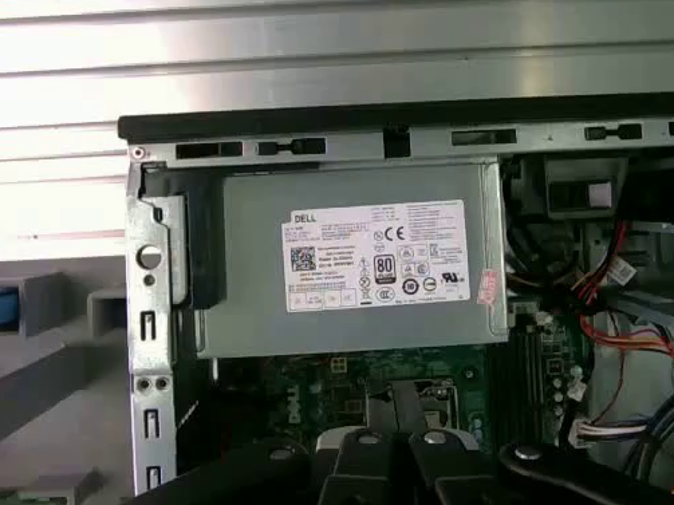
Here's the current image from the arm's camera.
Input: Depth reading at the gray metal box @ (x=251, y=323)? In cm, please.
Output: about 22.1 cm
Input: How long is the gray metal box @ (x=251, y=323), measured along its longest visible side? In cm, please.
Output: about 11.7 cm
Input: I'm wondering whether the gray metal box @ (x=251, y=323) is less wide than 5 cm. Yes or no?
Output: no
